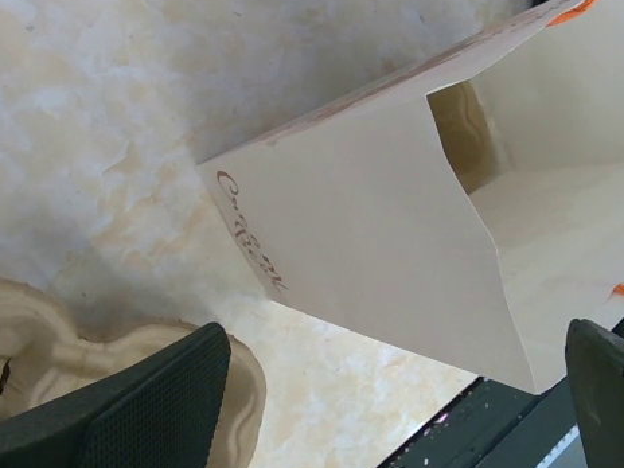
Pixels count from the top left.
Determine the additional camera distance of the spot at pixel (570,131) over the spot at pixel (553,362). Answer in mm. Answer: 183 mm
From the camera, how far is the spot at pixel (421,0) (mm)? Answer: 488 mm
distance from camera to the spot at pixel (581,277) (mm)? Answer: 249 mm
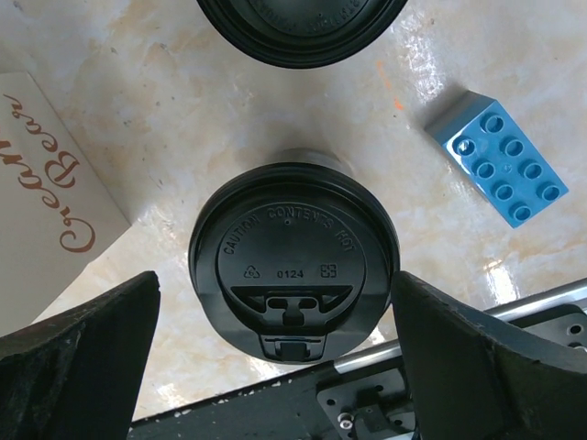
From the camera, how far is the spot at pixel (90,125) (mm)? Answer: 244 mm
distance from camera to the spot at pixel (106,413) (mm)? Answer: 101 mm
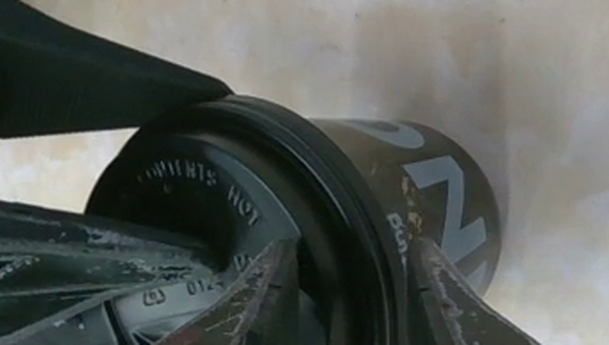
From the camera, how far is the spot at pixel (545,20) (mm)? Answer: 215 mm
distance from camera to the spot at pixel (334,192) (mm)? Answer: 156 mm
